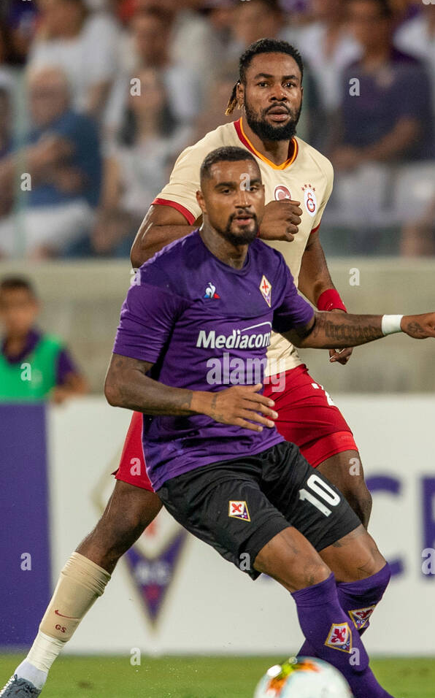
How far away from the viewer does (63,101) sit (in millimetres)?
11233

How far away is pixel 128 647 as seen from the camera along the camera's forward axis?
923 cm

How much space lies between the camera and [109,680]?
8.41 metres

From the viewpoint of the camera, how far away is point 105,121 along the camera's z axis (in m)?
11.2

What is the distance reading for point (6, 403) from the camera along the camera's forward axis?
9660mm

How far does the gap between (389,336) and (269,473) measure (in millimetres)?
5541

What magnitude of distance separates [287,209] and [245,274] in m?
0.33

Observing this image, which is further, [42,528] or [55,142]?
[55,142]

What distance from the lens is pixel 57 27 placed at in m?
11.9

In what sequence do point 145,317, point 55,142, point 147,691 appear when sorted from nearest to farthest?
1. point 145,317
2. point 147,691
3. point 55,142

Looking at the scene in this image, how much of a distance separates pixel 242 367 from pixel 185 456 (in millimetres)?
397

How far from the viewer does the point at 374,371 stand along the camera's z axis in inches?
441

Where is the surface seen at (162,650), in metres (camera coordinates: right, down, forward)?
(-0.32, 1.76, 9.20)

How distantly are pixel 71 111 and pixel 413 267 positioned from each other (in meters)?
2.65

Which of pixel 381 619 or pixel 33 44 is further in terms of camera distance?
pixel 33 44

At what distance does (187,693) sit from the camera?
791 centimetres

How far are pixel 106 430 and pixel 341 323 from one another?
3.47 meters

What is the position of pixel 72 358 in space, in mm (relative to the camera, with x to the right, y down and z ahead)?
(-1047, 66, 11432)

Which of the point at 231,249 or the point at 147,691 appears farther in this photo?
the point at 147,691

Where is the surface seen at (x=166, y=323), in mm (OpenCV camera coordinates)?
(-181, -90, 5652)

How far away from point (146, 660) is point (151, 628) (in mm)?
191

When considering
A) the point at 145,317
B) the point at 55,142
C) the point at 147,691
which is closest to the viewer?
the point at 145,317

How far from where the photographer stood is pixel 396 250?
35.9 feet
